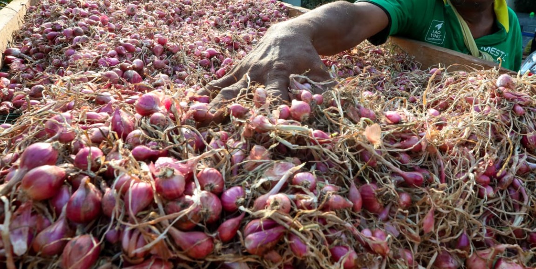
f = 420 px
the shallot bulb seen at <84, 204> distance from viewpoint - 0.348 m
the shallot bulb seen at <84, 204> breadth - 0.027 m
